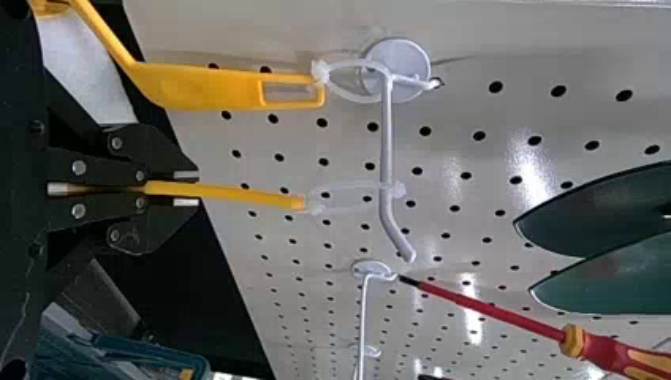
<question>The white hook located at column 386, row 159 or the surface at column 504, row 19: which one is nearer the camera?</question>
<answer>Pretty sure it's the white hook located at column 386, row 159.</answer>
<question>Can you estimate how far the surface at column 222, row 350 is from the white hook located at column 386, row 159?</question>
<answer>Just about 60 cm.</answer>
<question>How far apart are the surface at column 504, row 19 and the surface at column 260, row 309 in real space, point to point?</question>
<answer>About 35 cm, straight-line.</answer>
